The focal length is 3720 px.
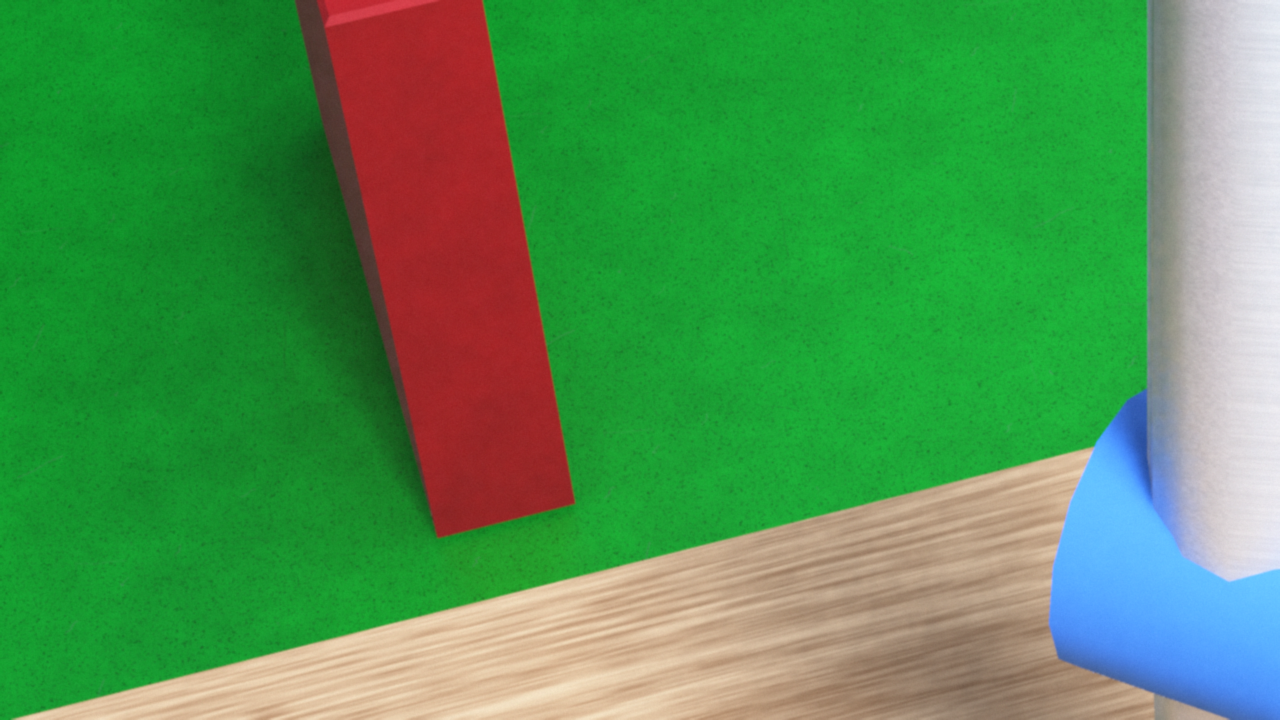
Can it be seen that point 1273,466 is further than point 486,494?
No

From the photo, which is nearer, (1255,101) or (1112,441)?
(1255,101)

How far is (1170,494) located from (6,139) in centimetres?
209.6

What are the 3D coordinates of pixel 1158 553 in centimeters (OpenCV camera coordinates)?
(10.0, 3.7, 71.9)

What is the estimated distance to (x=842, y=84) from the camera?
2652mm

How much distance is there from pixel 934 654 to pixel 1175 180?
34.3 centimetres

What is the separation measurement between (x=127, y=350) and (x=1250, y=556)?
1882mm

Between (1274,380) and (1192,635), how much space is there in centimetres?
6.4

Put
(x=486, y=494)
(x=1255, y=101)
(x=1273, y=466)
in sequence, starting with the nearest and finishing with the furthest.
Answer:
1. (x=1255, y=101)
2. (x=1273, y=466)
3. (x=486, y=494)

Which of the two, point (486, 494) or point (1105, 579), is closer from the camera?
point (1105, 579)

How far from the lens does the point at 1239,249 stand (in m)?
0.66

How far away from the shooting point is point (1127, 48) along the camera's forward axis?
2643 mm

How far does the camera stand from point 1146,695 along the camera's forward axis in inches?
38.14

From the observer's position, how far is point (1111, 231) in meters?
2.50

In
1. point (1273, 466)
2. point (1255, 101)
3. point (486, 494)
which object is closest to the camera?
point (1255, 101)

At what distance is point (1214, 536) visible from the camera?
0.71 m

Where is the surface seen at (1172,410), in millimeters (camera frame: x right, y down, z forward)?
(100, 9, 698)

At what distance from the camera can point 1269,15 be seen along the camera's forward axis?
0.63 m

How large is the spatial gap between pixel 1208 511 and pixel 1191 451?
0.01 meters

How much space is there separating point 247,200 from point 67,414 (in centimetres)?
23.4

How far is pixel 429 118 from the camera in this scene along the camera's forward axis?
214.0cm

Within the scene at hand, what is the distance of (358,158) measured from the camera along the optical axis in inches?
84.52

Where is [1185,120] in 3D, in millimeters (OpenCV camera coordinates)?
(96, -42, 652)
